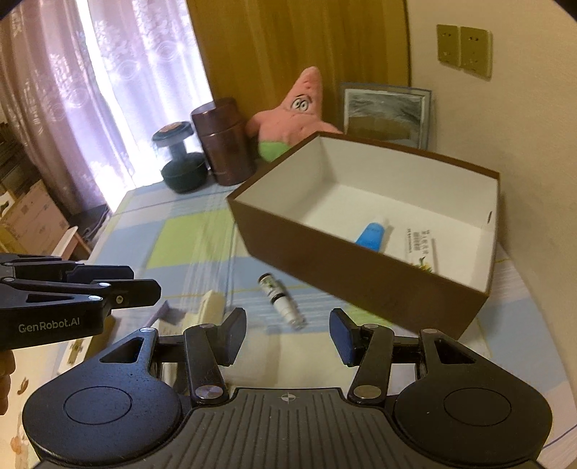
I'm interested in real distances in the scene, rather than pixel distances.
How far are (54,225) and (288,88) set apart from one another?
1658mm

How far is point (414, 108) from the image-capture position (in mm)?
490

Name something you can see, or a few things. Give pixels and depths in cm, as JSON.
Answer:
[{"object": "white packet", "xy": [420, 249], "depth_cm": 35.5}, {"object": "blue tube", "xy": [371, 235], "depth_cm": 39.6}]

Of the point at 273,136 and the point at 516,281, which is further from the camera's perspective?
the point at 273,136

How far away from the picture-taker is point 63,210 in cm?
161.5

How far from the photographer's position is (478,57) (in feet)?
0.892

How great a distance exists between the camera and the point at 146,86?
3.880 feet

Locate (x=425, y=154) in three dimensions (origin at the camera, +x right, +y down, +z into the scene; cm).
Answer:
(22.4, -15.3, 37.5)

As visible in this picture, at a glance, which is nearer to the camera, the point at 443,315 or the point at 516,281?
the point at 443,315

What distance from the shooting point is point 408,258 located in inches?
13.80

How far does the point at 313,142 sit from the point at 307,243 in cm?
26.1

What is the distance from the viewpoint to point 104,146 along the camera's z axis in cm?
137.1

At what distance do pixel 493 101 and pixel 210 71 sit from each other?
0.593 metres

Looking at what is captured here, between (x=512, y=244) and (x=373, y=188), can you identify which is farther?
(x=373, y=188)

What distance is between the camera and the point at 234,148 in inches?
22.49

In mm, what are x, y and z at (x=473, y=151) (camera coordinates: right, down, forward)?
(353, -185, 395)

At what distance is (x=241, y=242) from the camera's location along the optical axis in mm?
474

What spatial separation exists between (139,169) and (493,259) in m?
1.839
